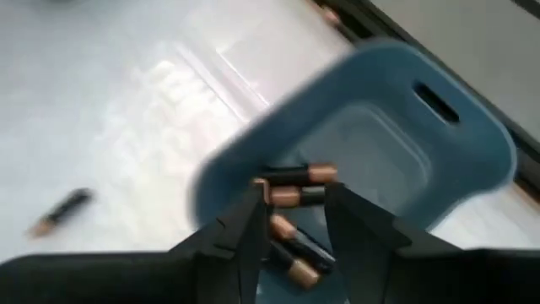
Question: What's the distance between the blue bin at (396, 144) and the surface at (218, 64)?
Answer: 150 mm

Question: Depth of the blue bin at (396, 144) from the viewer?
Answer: 190 mm

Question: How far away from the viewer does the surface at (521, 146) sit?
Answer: 182 mm

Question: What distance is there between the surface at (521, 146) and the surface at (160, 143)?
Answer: 255 mm

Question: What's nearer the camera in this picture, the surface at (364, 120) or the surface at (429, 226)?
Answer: The surface at (429, 226)

